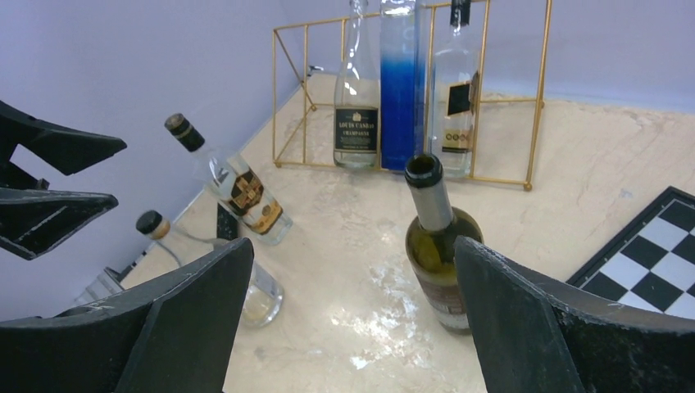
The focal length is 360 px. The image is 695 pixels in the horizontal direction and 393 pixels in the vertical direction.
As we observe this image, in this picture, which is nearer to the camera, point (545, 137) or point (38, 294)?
point (545, 137)

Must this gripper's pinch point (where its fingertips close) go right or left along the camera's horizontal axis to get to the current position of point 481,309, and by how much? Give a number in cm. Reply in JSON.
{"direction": "right", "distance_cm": 4.1}

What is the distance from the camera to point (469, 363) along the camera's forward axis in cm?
43.5

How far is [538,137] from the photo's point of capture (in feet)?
1.981

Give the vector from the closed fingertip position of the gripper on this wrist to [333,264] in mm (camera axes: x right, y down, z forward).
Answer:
(-32, 79, 441)

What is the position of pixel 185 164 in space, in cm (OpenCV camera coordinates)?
(-40.1, -8.8, 84.1)

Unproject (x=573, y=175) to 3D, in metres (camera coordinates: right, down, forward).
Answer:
(0.334, -0.039, 0.539)

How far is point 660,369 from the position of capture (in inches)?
1.83

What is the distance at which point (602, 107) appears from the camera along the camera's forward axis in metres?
0.597

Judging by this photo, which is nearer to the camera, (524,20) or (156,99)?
(524,20)

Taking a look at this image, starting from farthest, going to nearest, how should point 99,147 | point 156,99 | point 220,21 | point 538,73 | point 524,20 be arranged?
point 220,21
point 156,99
point 538,73
point 524,20
point 99,147

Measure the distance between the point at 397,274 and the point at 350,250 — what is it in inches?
3.74

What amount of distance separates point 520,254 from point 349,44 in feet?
1.462

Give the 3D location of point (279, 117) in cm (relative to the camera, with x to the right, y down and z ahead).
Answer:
(-19.4, -21.6, 91.5)

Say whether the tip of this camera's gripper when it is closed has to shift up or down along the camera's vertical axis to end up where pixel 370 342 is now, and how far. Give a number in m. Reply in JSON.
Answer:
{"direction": "down", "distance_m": 0.170}

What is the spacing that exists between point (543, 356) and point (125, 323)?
0.086m

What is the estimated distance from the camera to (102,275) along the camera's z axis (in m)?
0.761

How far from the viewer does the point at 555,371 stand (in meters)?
0.067

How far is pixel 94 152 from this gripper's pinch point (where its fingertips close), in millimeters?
370

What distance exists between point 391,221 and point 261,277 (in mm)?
228

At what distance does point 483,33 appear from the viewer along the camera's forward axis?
54.2 cm

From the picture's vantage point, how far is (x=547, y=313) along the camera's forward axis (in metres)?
0.076

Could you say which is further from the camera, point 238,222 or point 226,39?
point 226,39

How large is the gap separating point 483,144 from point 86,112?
73.9 cm

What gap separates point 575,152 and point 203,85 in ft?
2.541

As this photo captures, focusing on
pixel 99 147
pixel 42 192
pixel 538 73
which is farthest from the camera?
pixel 538 73

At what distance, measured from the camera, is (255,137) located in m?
0.902
